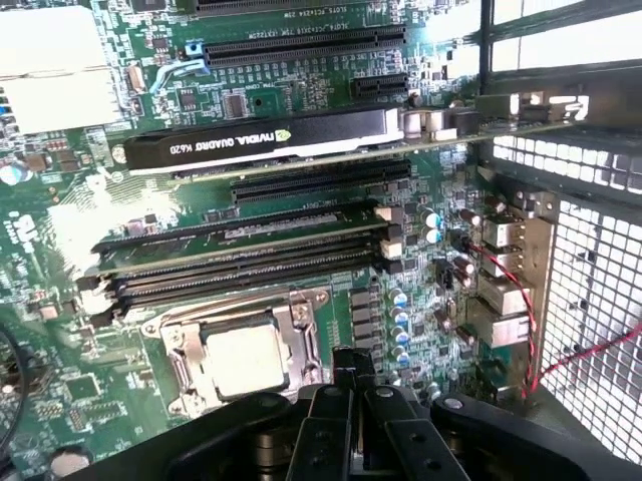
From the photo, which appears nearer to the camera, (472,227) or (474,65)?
(474,65)

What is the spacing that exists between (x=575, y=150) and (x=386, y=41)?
9.0 centimetres

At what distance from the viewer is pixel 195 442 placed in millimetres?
82

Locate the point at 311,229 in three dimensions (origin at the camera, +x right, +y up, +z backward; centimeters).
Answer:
(-0.4, 0.7, -18.2)

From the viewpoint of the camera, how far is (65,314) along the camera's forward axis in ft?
0.665

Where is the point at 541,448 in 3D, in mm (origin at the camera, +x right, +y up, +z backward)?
(45, -42, -80)

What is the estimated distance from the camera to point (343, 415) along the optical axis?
9.3 centimetres

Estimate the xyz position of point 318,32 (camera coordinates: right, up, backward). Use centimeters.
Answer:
(-0.1, 9.2, -17.0)

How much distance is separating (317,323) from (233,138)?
138 mm

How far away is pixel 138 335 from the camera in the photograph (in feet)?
0.702

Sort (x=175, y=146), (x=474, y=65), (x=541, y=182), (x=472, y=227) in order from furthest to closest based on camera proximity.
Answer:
(x=472, y=227) > (x=474, y=65) > (x=541, y=182) > (x=175, y=146)

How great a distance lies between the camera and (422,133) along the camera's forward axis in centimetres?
14.6

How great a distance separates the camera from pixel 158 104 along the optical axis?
0.176 m

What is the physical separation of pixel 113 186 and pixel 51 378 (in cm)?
11.6

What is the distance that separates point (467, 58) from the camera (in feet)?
0.634

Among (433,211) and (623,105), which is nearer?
(623,105)

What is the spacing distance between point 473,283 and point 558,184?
9.4 cm

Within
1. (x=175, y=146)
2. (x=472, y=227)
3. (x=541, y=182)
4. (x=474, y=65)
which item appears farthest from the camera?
(x=472, y=227)

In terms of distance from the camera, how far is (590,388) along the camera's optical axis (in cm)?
19.2

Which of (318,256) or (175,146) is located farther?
(318,256)

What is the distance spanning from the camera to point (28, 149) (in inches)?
6.82

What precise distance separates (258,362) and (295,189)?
102 mm

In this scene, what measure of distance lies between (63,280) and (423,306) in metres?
0.198
